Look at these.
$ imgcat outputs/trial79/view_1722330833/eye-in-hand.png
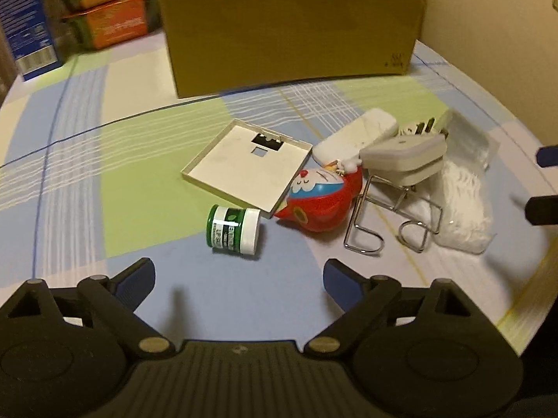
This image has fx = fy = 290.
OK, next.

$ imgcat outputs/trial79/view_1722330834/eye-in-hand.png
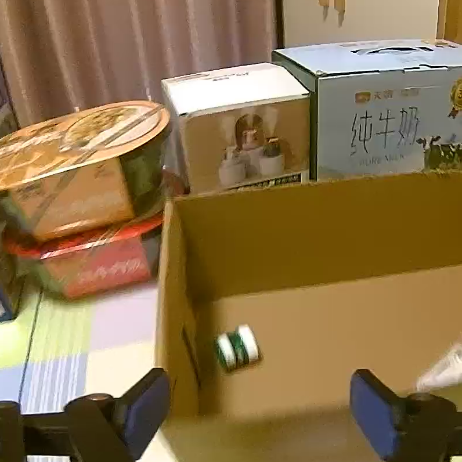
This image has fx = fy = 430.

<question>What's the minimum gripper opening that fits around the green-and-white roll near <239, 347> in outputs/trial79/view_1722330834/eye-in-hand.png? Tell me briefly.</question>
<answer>About 38 millimetres across.</answer>
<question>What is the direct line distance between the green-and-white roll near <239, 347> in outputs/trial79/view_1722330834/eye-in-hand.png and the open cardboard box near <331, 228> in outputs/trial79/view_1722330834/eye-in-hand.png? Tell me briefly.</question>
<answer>140 millimetres or so.</answer>
